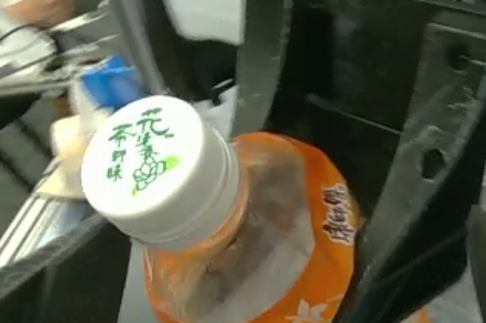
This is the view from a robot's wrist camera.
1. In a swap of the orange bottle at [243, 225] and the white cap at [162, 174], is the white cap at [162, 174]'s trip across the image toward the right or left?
Right
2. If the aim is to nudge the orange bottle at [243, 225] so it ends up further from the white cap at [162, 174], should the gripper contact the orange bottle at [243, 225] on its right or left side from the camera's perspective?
Left
